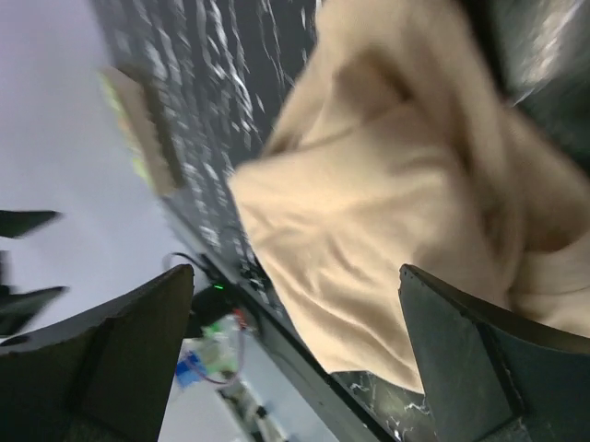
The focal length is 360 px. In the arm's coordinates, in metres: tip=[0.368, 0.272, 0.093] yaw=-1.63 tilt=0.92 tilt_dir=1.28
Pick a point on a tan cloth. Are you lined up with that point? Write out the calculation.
Tan cloth: pixel (396, 163)
Spot straight below the gripper: (370, 227)
Gap right in the image ≈ 0.008 m
Gap up in the image ≈ 0.039 m
Image right, in the arm's axes = (cos(yaw), sin(yaw)) = (cos(-1.63), sin(-1.63)) = (-0.059, -0.998)
Image up, in the arm's axes = (-sin(yaw), cos(yaw)) = (0.998, -0.059)
Move = gap right · image right + gap up · image up = 0.008 · (-0.059, -0.998) + 0.039 · (0.998, -0.059) = (0.038, -0.010) m
Target = tip + move = (0.368, 0.272) + (0.038, -0.010) = (0.406, 0.262) m
Distance to move = √(0.038² + (-0.010)²) = 0.039 m
Lined up (within 0.02 m)? 0.039 ≥ 0.02, so no
